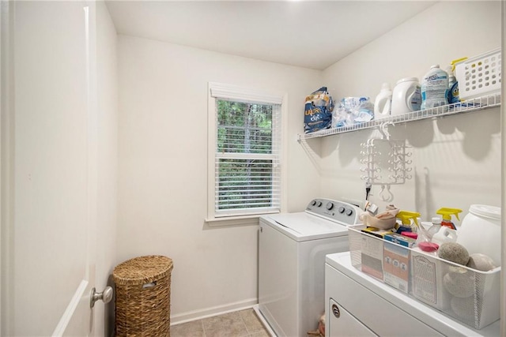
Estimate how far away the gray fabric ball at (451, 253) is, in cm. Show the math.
Edge pixels: (438, 248), (469, 258)
Real span ≈ 11.3 cm
Span in the image = √((469 − 438)² + (258 − 248)²) = 33 px
Focal length ≈ 230 px
Distance from the camera = focal length × real span ÷ span in the image = 230 × 11.3 ÷ 33 = 78.8 cm
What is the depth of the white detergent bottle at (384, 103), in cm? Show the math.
Edge pixels: (384, 83), (380, 118)
Real span ≈ 26.0 cm
Span in the image = √((384 − 380)² + (118 − 83)²) = 35 px
Distance from the camera = focal length × real span ÷ span in the image = 230 × 26.0 ÷ 35 = 170.9 cm
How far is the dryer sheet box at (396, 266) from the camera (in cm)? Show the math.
Edge pixels: (384, 241), (407, 293)
Real span ≈ 23.6 cm
Span in the image = √((407 − 384)² + (293 − 241)²) = 57 px
Distance from the camera = focal length × real span ÷ span in the image = 230 × 23.6 ÷ 57 = 95.2 cm
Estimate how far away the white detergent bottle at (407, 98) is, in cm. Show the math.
Edge pixels: (405, 78), (405, 113)
Real span ≈ 22.6 cm
Span in the image = 113 − 78 = 35 px
Distance from the camera = focal length × real span ÷ span in the image = 230 × 22.6 ÷ 35 = 148.5 cm
